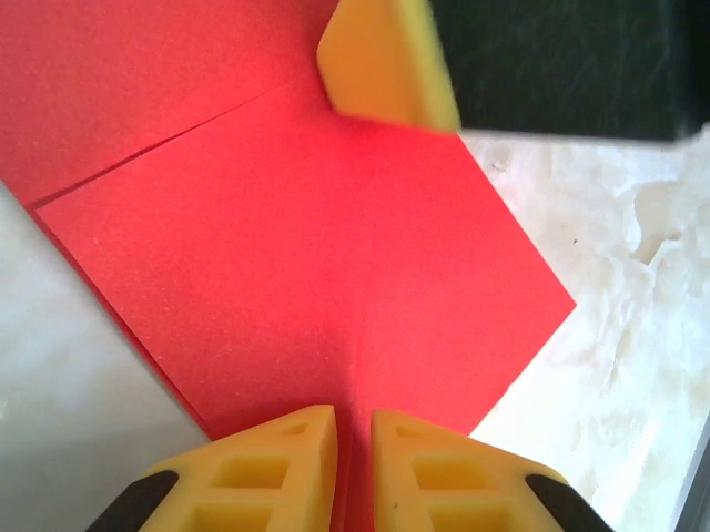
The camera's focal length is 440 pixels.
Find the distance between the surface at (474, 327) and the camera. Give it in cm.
roughly 11.7cm
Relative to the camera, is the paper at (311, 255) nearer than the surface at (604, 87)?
nope
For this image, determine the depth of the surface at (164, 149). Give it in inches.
roughly 3.3in
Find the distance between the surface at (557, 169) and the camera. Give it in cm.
roughly 14.1cm
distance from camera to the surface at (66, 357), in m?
roughly 0.075m
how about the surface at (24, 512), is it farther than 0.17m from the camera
nope
